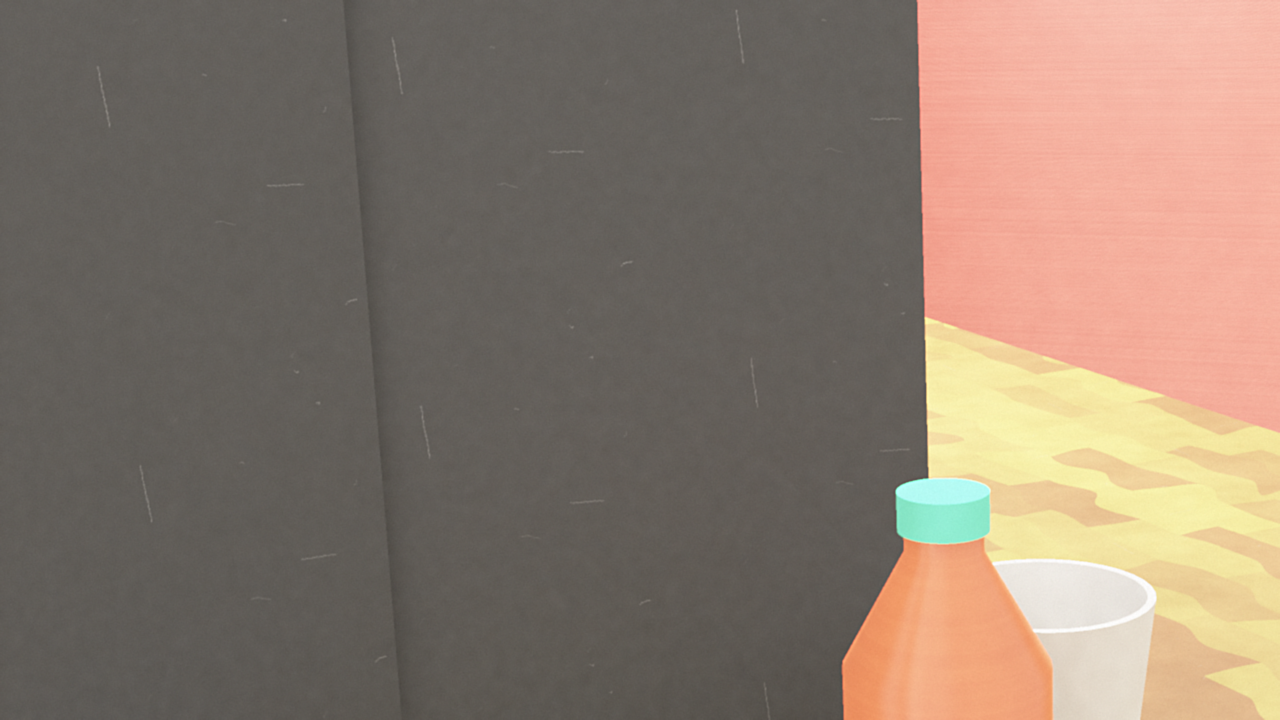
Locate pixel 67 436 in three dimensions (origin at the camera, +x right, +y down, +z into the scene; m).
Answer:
(-0.184, 0.025, 0.688)

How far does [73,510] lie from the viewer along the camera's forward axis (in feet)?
2.274

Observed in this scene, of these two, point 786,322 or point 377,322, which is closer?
point 377,322

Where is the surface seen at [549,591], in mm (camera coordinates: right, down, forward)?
(-34, 86, 798)

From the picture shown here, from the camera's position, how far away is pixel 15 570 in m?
0.685

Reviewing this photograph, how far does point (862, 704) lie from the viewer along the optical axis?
0.690 meters

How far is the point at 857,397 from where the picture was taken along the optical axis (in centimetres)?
83.5

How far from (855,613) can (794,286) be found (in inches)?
5.38

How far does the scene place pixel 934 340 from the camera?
5.945ft

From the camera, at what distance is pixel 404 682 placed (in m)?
0.782

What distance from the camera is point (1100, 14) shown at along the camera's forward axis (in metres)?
3.848

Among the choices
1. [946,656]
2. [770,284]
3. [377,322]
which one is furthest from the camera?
[770,284]

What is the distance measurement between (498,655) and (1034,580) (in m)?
0.237

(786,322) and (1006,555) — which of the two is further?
(1006,555)

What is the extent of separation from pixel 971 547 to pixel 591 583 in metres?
0.174

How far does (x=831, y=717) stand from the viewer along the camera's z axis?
2.812ft

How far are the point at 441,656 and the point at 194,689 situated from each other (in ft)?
0.321

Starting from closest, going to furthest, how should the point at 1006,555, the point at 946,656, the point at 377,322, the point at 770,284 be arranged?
the point at 946,656
the point at 377,322
the point at 770,284
the point at 1006,555

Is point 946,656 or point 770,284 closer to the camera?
point 946,656

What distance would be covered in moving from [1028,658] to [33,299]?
33.5cm

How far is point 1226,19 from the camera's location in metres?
3.753

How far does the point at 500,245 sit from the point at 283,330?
3.41 inches

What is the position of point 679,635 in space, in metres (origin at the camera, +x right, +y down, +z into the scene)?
(0.015, 0.106, 0.823)
